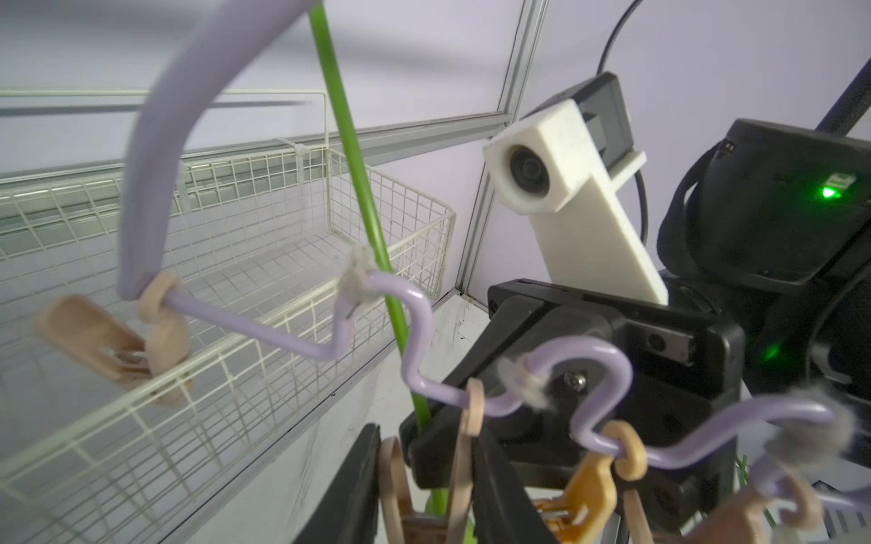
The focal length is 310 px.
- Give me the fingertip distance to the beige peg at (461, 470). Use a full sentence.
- From the fingertips, the distance to the beige peg at (461, 470) comes to 1.8cm.
